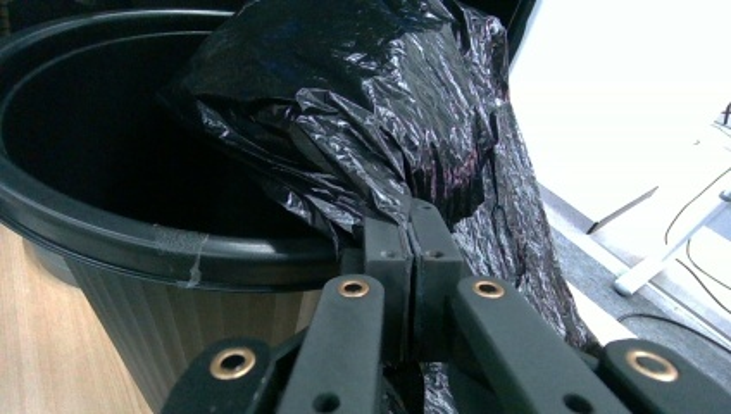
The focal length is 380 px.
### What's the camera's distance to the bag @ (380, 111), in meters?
around 0.110 m

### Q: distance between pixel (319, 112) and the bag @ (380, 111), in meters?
around 0.018 m

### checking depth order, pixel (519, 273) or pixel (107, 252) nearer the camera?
pixel (107, 252)

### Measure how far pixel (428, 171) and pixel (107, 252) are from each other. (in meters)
around 0.097 m

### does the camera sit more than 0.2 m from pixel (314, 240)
no

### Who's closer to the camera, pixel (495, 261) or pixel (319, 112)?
pixel (319, 112)

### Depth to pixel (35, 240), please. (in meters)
around 0.110 m

